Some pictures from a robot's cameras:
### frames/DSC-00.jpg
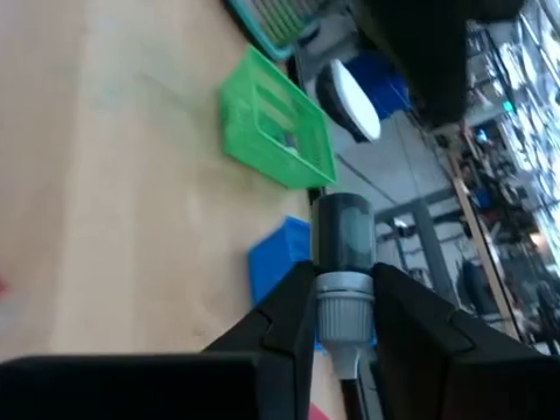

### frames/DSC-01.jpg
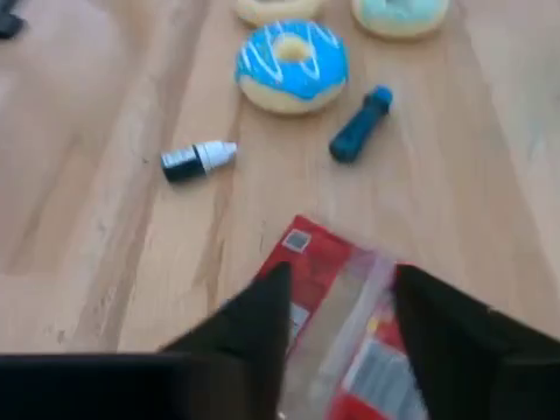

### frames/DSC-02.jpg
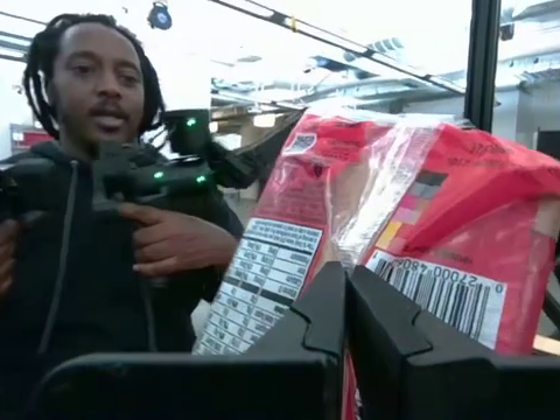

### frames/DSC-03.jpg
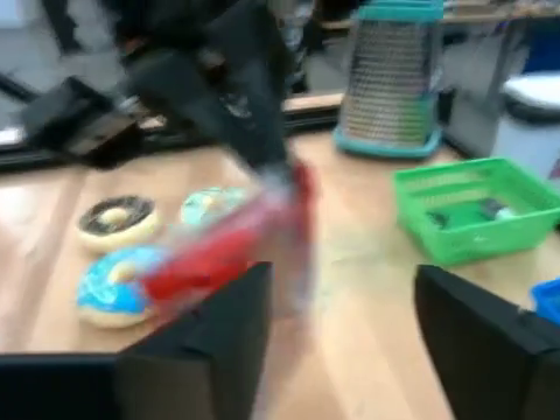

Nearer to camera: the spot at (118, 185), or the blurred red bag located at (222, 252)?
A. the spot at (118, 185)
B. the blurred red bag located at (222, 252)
B. the blurred red bag located at (222, 252)
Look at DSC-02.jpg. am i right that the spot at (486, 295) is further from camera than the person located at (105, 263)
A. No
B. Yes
A. No
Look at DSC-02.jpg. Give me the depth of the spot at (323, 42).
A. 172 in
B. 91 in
A. 172 in
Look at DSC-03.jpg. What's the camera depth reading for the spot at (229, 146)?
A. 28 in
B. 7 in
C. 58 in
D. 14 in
B. 7 in
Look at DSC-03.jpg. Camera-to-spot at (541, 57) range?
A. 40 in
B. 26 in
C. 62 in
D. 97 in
D. 97 in
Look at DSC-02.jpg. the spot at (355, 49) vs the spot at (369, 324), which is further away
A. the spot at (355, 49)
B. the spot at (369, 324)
A. the spot at (355, 49)
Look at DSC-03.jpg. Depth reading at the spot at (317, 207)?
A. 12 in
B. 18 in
B. 18 in
